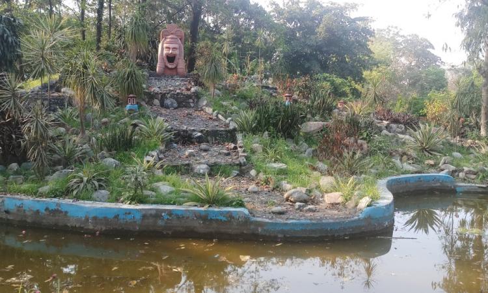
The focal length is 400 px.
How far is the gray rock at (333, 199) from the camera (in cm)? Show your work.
Edge pixels: (323, 199), (344, 197)
Actual size ≈ 30.0 cm
Size in pixels = √((344 - 323)² + (199 - 197)²) = 21 px
Depth = focal length · actual size / size in pixels = 400 · 30.0 / 21 = 571.4 cm
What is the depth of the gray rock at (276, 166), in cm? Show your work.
Edge pixels: (266, 166), (287, 166)
Actual size ≈ 36.5 cm
Size in pixels = 287 - 266 = 21 px
Depth = focal length · actual size / size in pixels = 400 · 36.5 / 21 = 695.2 cm
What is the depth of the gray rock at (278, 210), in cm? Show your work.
Edge pixels: (270, 210), (286, 210)
Actual size ≈ 21.7 cm
Size in pixels = 286 - 270 = 16 px
Depth = focal length · actual size / size in pixels = 400 · 21.7 / 16 = 542.5 cm
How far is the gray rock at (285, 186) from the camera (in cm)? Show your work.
Edge pixels: (278, 186), (293, 186)
Actual size ≈ 23.4 cm
Size in pixels = 293 - 278 = 15 px
Depth = focal length · actual size / size in pixels = 400 · 23.4 / 15 = 624.0 cm
